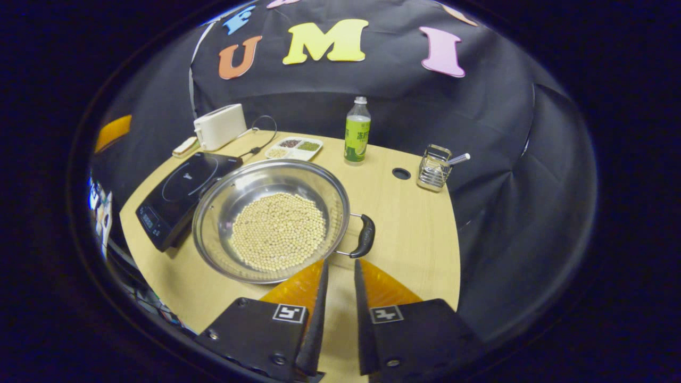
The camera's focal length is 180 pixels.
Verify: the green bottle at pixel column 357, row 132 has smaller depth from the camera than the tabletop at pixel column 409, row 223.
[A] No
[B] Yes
A
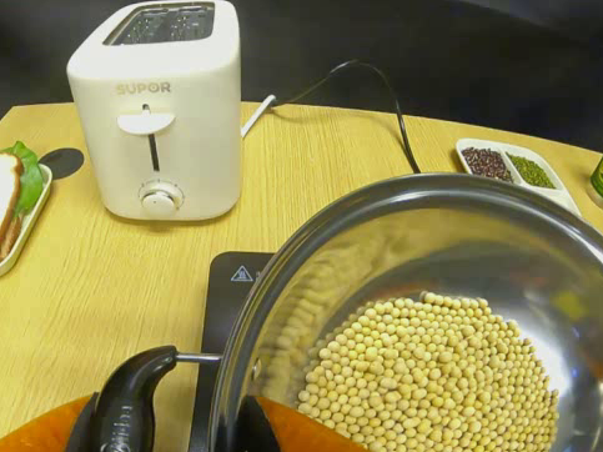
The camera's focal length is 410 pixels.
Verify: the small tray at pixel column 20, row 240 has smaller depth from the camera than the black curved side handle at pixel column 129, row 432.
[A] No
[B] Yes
A
